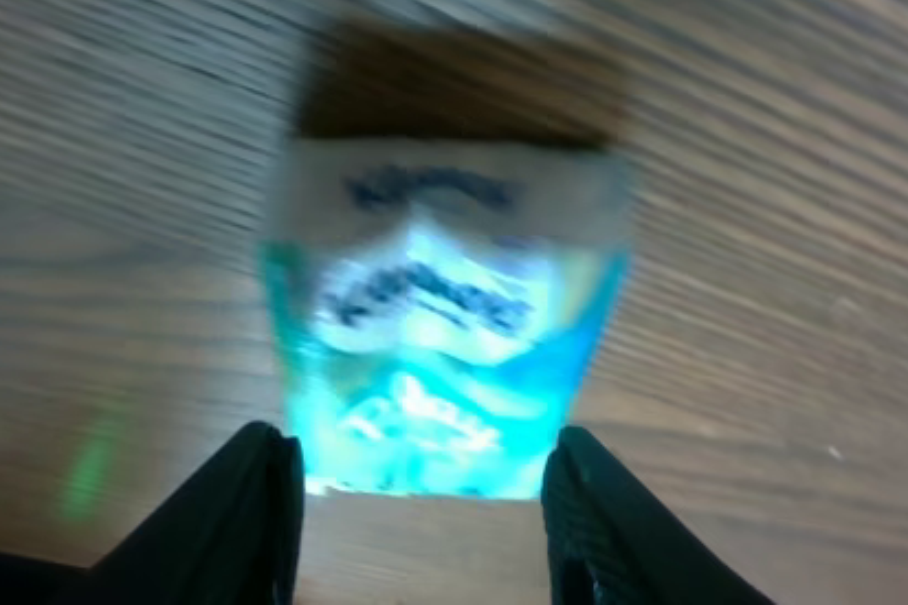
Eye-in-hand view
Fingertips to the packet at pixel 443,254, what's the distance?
2.9 cm
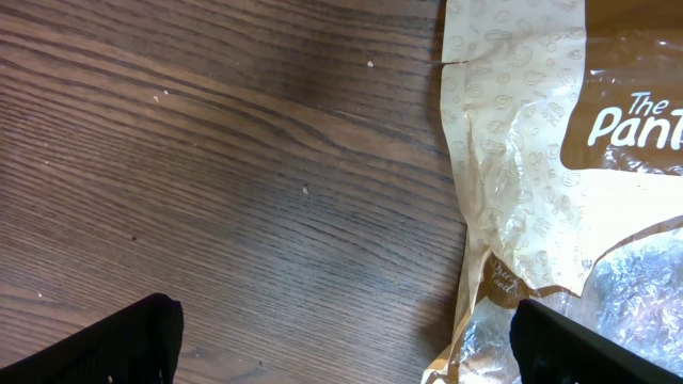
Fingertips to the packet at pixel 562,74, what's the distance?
10.4 cm
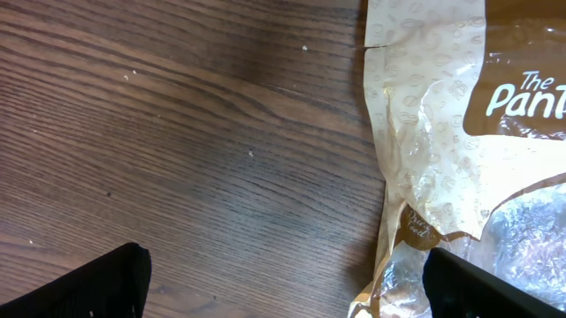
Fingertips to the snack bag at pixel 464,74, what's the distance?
9.9 cm
